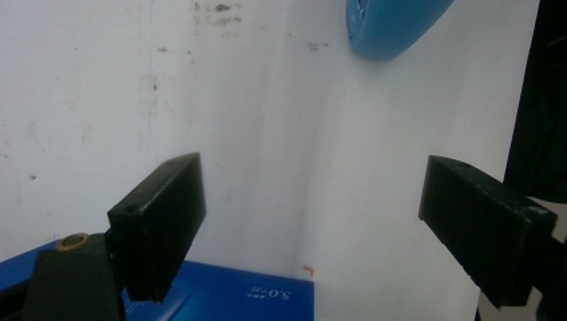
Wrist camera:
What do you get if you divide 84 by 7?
Dividing 84 by 7 gives 12.
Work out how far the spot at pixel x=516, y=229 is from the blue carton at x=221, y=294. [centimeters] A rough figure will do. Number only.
20
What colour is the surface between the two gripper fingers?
It is a whitish grey with some darker marks.
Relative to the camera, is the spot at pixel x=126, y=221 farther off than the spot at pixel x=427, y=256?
no
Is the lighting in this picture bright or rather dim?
Rather dim
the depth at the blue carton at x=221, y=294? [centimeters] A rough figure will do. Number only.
22
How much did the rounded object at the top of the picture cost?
I can't tell what it cost from the photo.
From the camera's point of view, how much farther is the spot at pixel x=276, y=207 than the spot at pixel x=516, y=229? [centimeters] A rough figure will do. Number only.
18
